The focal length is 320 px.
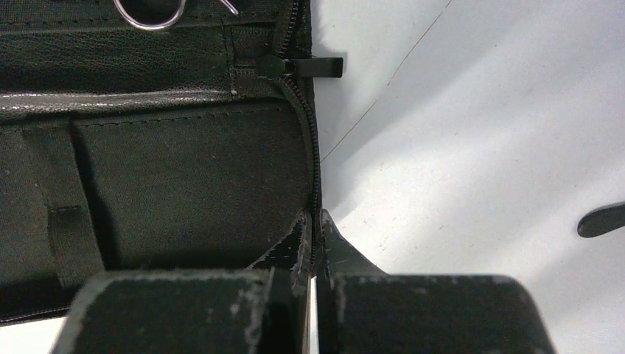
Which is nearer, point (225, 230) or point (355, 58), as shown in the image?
point (355, 58)

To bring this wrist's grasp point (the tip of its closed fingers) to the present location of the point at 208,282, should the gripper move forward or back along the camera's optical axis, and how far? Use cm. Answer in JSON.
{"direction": "back", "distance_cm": 11.5}

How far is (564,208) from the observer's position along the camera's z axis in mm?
207

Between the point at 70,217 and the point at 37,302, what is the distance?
58 millimetres

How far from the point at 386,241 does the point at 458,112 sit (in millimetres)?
85

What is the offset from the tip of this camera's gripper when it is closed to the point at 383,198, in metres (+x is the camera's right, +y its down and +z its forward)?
(0.039, -0.006, 0.031)

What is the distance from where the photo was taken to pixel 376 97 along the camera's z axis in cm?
15.3

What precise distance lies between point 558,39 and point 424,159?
0.280 feet

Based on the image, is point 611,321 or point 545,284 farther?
point 611,321

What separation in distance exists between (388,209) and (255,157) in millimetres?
83

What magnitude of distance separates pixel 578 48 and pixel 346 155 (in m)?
0.129

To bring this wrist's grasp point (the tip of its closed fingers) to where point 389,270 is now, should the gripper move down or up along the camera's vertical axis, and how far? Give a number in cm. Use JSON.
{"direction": "down", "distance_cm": 4.3}

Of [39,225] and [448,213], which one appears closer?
[39,225]

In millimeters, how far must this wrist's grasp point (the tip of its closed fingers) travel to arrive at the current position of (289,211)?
22

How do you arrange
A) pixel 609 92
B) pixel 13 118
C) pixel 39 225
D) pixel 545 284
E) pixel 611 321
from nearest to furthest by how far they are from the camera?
1. pixel 13 118
2. pixel 39 225
3. pixel 609 92
4. pixel 545 284
5. pixel 611 321

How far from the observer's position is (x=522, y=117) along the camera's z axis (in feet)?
0.561

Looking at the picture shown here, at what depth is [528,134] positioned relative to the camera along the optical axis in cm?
17.7

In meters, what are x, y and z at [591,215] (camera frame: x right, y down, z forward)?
(0.188, 0.025, 0.213)

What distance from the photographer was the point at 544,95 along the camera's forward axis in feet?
0.549

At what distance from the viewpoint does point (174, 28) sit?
125mm

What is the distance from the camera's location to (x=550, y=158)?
0.187m

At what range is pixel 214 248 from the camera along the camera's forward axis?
0.558ft

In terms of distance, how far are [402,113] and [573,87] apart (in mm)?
96

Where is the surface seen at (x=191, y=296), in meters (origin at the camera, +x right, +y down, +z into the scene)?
(-0.013, 0.012, 0.033)

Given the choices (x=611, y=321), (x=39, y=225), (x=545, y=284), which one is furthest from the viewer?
(x=611, y=321)

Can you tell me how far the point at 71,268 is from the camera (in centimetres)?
15.9

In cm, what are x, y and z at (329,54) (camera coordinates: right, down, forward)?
(0.7, -5.5, 14.1)
